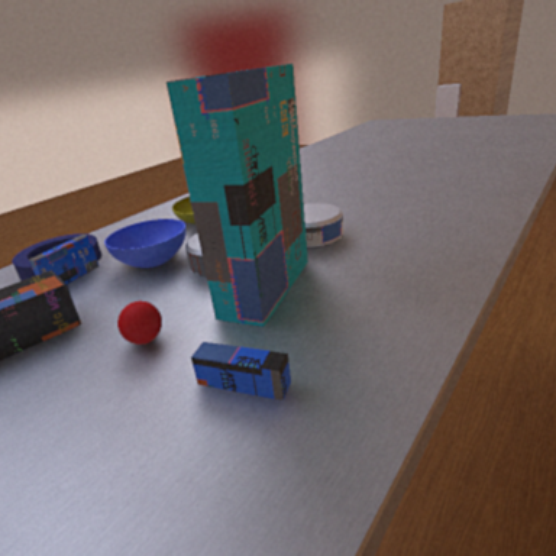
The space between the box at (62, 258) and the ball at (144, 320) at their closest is 6.7 inches.
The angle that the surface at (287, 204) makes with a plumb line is 0°.
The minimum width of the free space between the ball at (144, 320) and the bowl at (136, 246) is 4.7 inches.
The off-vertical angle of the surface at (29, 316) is 0°.
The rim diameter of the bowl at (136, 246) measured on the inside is 4.0 inches.
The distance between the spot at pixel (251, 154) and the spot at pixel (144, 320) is 6.6 inches.
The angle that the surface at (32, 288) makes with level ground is 1°.
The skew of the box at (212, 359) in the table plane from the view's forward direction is 68°.
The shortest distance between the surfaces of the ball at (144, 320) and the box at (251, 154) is 1.9 inches.
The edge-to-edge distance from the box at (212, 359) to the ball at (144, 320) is 2.5 inches.
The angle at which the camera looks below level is 28°.
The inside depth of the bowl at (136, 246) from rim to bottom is 1.4 inches.
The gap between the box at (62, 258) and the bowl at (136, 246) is 0.9 inches.
